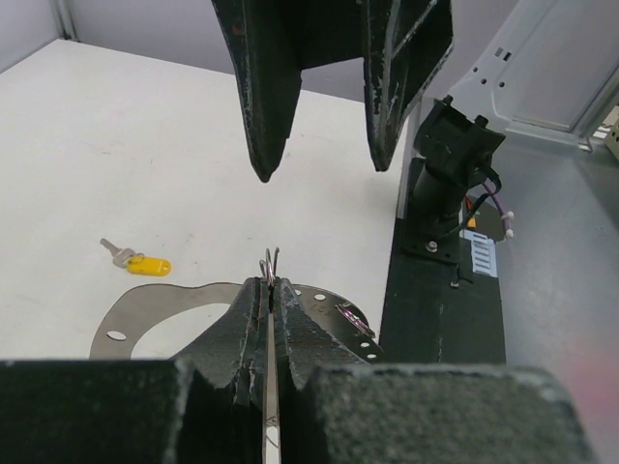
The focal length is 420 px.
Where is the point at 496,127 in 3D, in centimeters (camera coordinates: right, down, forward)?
(19.8, -11.1, 46.2)

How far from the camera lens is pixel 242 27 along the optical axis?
15.2cm

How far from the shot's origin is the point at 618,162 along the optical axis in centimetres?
74.0

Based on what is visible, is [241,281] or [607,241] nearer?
[241,281]

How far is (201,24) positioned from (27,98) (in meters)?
0.341

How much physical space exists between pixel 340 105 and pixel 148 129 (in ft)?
1.080

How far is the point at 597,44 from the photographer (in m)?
0.695

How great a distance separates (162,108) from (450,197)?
461 mm

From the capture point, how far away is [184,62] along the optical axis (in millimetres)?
849

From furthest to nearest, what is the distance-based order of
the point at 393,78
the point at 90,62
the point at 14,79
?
1. the point at 90,62
2. the point at 14,79
3. the point at 393,78

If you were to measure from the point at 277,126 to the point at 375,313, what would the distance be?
32.9 centimetres

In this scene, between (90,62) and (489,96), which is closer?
(489,96)

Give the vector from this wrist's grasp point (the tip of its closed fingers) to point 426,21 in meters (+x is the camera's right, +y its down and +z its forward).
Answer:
(0.061, -0.106, 0.027)

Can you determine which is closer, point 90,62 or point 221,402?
point 221,402

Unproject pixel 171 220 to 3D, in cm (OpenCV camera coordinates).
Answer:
(-17.0, -1.4, 50.5)

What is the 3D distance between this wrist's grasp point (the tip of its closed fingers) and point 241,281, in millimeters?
320

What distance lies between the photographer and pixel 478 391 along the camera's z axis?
33mm

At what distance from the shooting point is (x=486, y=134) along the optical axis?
46.3cm

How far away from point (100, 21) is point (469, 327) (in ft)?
2.891

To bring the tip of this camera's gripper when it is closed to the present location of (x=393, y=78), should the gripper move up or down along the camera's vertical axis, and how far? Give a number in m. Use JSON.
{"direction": "up", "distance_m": 0.072}

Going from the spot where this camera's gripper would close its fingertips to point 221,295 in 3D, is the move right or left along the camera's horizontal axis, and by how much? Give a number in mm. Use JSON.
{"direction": "left", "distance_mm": 81}

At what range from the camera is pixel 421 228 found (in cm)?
55.1

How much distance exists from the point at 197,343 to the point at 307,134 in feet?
2.000

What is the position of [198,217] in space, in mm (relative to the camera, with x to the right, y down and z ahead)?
(-139, -17, 515)

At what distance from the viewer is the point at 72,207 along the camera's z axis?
49.7 centimetres

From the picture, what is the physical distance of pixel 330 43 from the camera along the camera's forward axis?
19.7cm

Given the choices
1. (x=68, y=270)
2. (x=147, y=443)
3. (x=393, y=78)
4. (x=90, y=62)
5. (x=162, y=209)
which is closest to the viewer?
(x=147, y=443)
